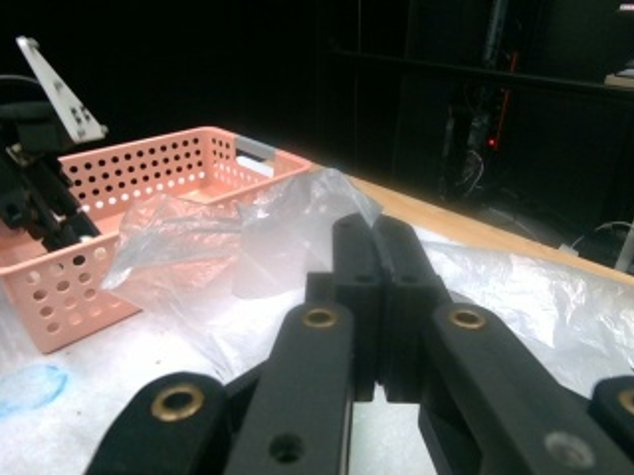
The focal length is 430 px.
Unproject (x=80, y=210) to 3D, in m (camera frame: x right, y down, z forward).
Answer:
(-0.207, -0.023, 0.385)

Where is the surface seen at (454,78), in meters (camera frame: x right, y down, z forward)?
(0.366, -0.424, 1.128)

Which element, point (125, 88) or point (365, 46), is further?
point (365, 46)

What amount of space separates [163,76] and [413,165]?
102.8cm

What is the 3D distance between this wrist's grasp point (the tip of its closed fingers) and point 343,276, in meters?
0.030

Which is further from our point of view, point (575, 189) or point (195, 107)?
point (575, 189)

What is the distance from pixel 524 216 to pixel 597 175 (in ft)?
1.082

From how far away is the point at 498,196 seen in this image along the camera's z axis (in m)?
1.976

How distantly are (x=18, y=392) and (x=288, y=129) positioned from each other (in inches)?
54.34

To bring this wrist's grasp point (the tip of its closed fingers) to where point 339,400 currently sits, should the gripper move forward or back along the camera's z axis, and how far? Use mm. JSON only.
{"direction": "back", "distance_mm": 58}

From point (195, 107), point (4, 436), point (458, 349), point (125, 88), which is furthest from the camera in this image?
point (195, 107)

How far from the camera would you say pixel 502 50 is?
74.77 inches

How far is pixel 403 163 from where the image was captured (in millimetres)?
1764

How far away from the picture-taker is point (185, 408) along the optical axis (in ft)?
0.187

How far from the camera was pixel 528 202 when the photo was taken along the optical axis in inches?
74.19

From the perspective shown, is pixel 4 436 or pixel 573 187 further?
pixel 573 187

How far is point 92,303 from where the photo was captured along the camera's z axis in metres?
0.338

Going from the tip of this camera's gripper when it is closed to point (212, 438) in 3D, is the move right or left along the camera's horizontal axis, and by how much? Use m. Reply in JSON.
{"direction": "left", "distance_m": 0.026}

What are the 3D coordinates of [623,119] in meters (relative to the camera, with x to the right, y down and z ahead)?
(1.072, -0.413, 1.456)

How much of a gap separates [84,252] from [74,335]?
0.231 feet

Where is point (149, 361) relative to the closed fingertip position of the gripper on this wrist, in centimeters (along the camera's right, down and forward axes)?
(-13.7, 8.5, 21.1)

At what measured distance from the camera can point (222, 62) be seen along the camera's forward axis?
4.322 ft

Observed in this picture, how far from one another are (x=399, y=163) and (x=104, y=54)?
1.119 meters

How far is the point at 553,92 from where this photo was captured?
3.094 ft

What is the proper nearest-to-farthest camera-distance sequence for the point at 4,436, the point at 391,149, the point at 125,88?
the point at 4,436 < the point at 125,88 < the point at 391,149

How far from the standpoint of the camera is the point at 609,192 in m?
1.537

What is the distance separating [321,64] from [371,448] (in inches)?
56.15
